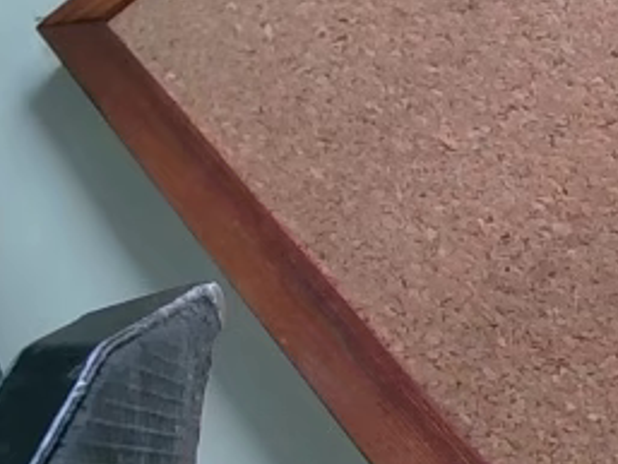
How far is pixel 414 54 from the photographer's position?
24.1 cm

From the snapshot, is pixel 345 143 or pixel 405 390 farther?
pixel 345 143

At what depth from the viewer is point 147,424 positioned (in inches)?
3.41

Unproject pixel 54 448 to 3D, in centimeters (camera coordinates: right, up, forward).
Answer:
(-1.8, -1.5, 7.1)

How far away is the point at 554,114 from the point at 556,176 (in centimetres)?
1.7

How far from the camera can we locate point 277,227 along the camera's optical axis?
0.756 feet

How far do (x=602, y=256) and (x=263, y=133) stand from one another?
9.7 centimetres

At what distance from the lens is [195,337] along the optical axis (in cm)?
10.1

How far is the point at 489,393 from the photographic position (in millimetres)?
185

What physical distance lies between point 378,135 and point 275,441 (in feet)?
0.252

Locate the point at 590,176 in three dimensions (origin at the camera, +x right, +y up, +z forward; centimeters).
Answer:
(6.1, 1.2, 20.0)

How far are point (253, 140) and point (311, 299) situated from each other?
0.053 m

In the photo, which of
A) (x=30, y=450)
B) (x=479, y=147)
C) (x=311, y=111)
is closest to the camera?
(x=30, y=450)

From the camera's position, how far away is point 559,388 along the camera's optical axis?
7.05 inches

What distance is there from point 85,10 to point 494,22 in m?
0.131

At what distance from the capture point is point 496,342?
19.0 centimetres

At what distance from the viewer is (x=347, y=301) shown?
0.693 ft

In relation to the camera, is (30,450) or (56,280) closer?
(30,450)

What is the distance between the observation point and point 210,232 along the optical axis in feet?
0.781

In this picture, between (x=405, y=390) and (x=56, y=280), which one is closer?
(x=405, y=390)

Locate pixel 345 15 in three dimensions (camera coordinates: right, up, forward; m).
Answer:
(0.010, 0.058, 0.258)

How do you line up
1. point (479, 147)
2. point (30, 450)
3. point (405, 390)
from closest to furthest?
point (30, 450)
point (405, 390)
point (479, 147)

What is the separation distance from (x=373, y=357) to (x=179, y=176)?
80mm
